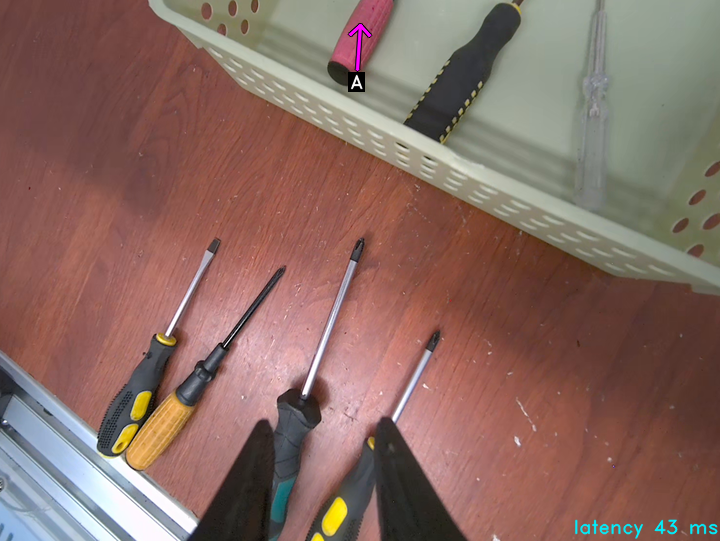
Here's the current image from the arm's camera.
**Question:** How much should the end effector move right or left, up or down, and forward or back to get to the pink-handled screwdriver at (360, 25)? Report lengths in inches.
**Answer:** Right by 0.7 inches, then up by 4.5 inches, then forward by 6.7 inches

